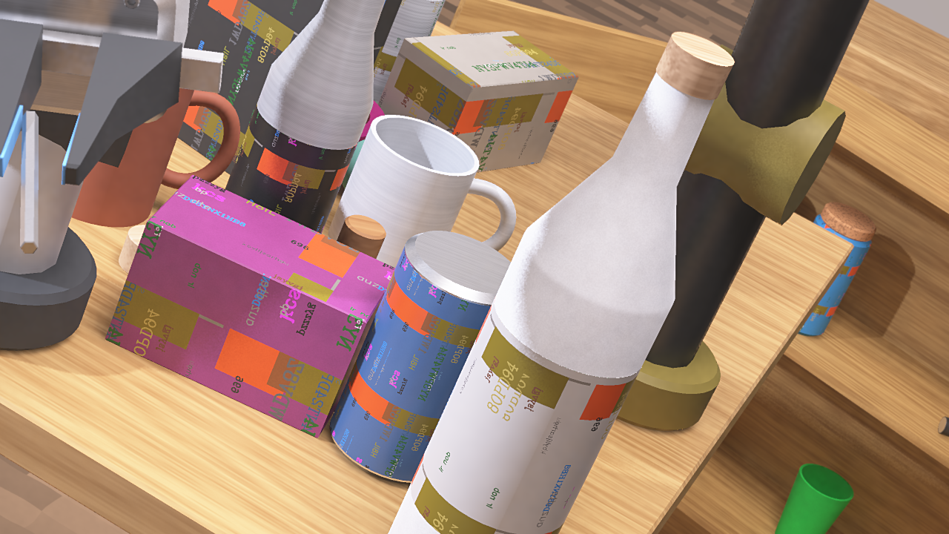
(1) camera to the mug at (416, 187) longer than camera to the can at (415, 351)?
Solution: Yes
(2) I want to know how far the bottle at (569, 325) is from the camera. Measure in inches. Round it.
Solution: 36
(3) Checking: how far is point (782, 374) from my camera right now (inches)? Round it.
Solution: 103
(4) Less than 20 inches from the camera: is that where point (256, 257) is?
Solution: No
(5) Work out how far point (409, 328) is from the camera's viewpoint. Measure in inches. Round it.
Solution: 41
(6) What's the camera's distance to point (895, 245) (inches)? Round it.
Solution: 98
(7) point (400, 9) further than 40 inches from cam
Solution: Yes
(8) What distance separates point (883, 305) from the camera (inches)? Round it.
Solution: 99
